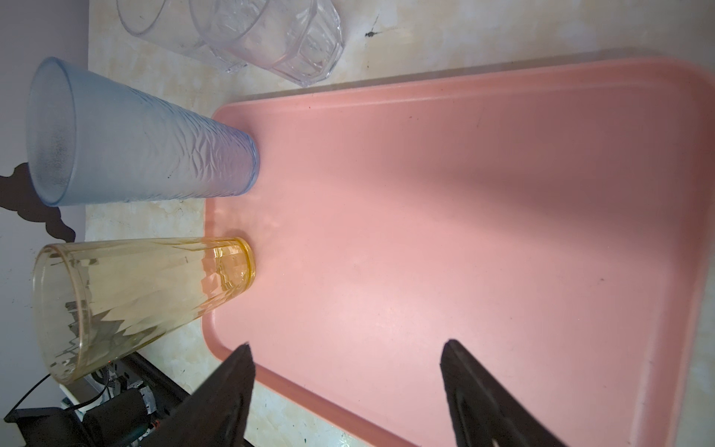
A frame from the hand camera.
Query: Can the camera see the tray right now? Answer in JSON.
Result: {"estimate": true}
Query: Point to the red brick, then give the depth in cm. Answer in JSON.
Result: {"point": null, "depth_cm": null}
